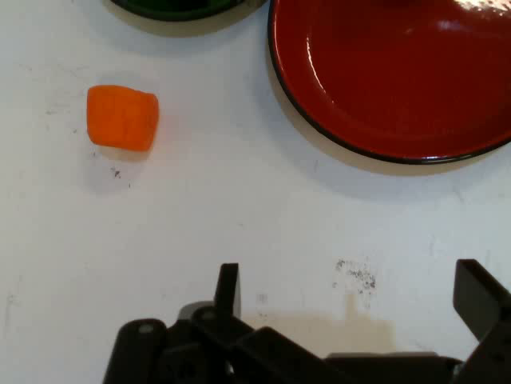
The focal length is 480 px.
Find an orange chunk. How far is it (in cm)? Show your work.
Position in the image: (122, 117)
Opposite edges: (86, 111), (157, 124)
Size in the image = √((157 - 86)² + (124 - 111)²) = 72 px
True size ≈ 5.9 cm
Depth = focal length · true size / size in the image = 480 · 5.9 / 72 = 39.3 cm
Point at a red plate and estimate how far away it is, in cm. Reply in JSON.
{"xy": [383, 72], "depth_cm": 41.1}
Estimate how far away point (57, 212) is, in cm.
45.4
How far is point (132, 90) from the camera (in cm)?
41.0
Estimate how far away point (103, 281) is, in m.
0.434
